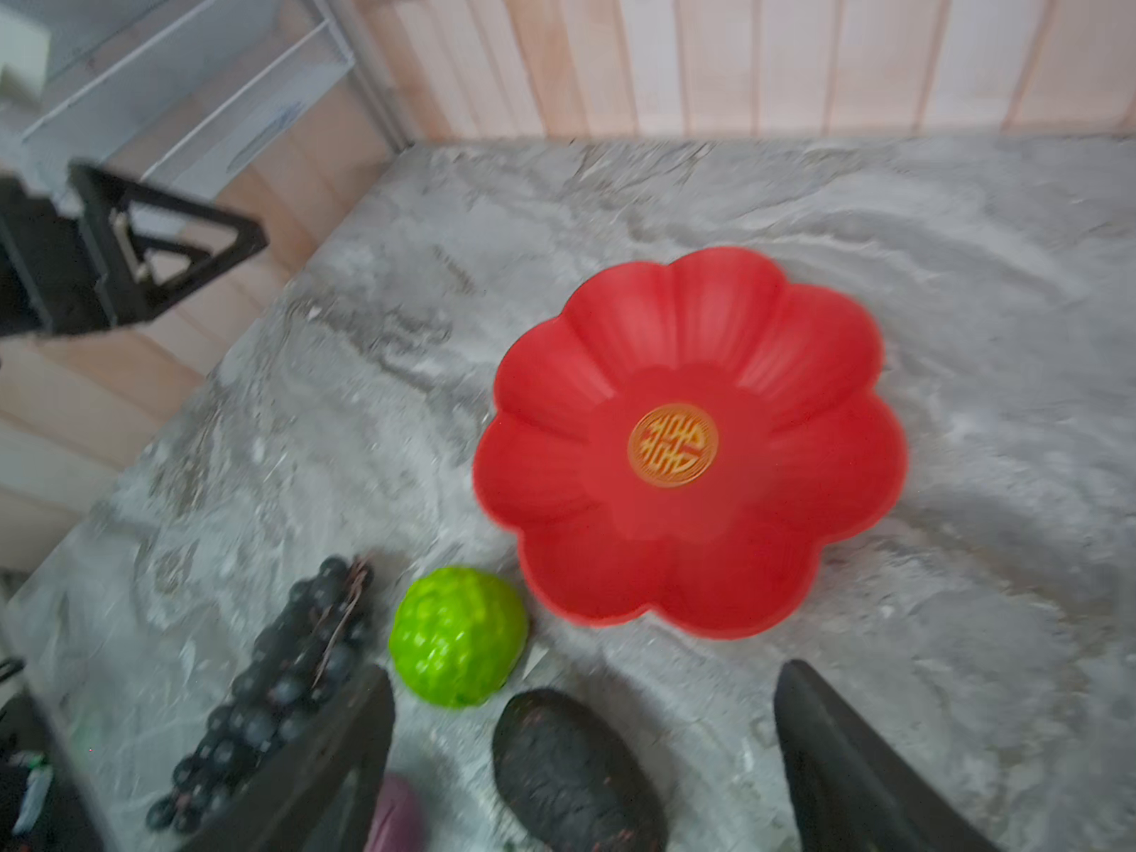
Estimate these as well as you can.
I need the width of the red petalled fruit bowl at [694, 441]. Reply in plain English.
Side to side, the width of the red petalled fruit bowl at [694, 441] is about 9.3 in.
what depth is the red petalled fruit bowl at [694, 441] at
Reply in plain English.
The camera's distance to the red petalled fruit bowl at [694, 441] comes out to 12.8 in.
